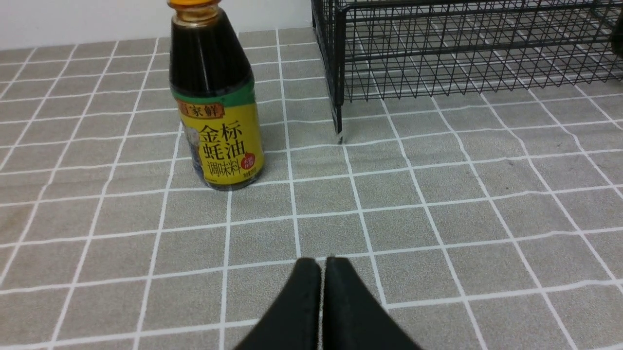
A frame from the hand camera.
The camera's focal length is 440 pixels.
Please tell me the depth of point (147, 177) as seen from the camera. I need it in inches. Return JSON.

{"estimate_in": 14.3}

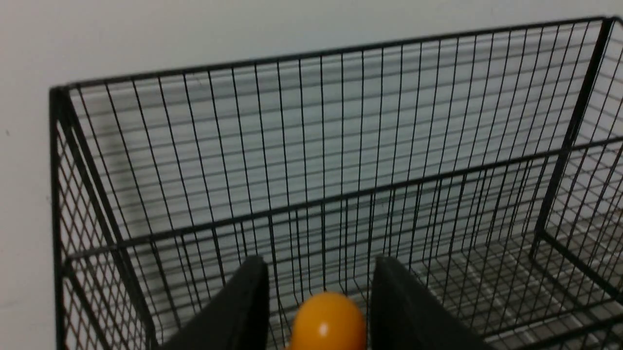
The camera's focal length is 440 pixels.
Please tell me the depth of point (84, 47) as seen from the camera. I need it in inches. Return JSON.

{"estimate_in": 10.7}

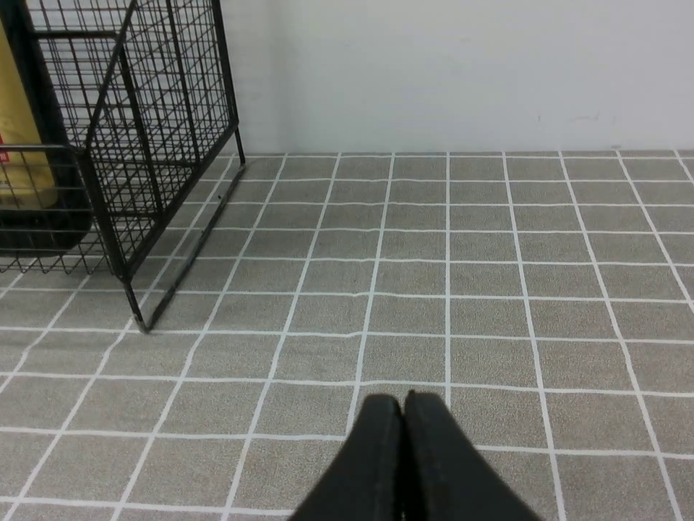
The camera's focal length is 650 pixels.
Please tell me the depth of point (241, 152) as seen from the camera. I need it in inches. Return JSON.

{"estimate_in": 23.7}

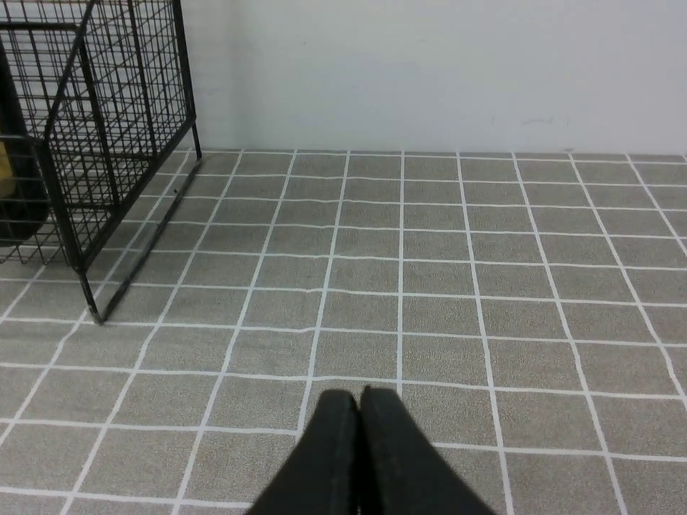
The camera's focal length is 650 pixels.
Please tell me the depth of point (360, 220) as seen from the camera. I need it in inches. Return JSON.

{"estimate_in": 19.5}

